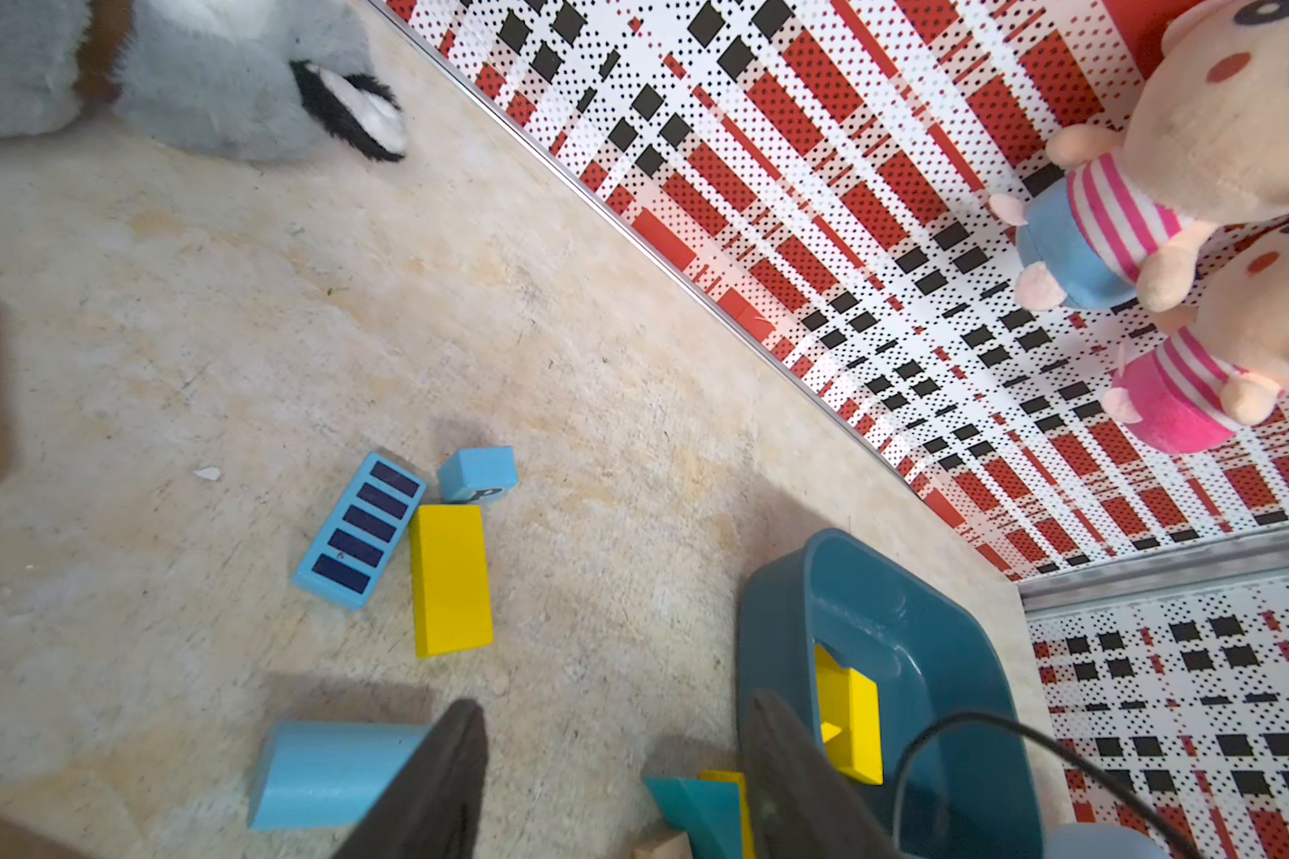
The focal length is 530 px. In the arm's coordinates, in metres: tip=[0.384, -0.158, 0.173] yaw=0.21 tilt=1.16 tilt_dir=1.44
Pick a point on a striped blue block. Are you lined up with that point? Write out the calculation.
Striped blue block: pixel (359, 531)
Going straight down, the gripper lands at: (379, 754)
Error right in the image ≈ -0.023 m
Error up in the image ≈ 0.075 m
Image right, in the arm's axes = (cos(yaw), sin(yaw)) = (cos(0.21), sin(0.21)) = (0.978, 0.208)
Image up, in the arm's axes = (-sin(yaw), cos(yaw)) = (-0.208, 0.978)
Move = error right · image right + error up · image up = -0.023 · (0.978, 0.208) + 0.075 · (-0.208, 0.978) = (-0.038, 0.069) m
Goal = tip + move = (0.384, -0.158) + (-0.038, 0.069) = (0.346, -0.089) m
Length of the move = √((-0.038)² + 0.069²) = 0.079 m
Lined up (within 0.02 m)? 0.079 ≥ 0.02, so no
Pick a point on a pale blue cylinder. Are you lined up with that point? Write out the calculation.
Pale blue cylinder: pixel (330, 774)
Going straight down, the gripper lands at: (379, 754)
Error right in the image ≈ -0.014 m
Error up in the image ≈ -0.005 m
Image right, in the arm's axes = (cos(yaw), sin(yaw)) = (cos(0.21), sin(0.21)) = (0.978, 0.208)
Image up, in the arm's axes = (-sin(yaw), cos(yaw)) = (-0.208, 0.978)
Move = error right · image right + error up · image up = -0.014 · (0.978, 0.208) + (-0.005) · (-0.208, 0.978) = (-0.013, -0.008) m
Goal = tip + move = (0.384, -0.158) + (-0.013, -0.008) = (0.371, -0.166) m
Length of the move = √((-0.013)² + (-0.008)²) = 0.015 m
Lined up (within 0.02 m)? 0.015 < 0.02, so yes
